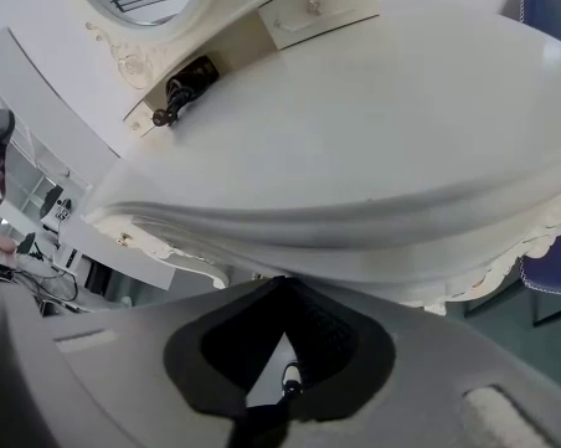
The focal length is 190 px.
Straight-line distance, the surface at x=165, y=98 to the surface at x=166, y=112?
=> 29 centimeters
Straight-line distance, the surface at x=138, y=257 to the surface at x=235, y=41?
=> 127 centimeters
Straight-line distance, the surface at x=200, y=68 to the surface at x=125, y=104?
=> 46 centimeters
Distance of the surface at x=125, y=104 from camera < 30 centimeters?
=> no
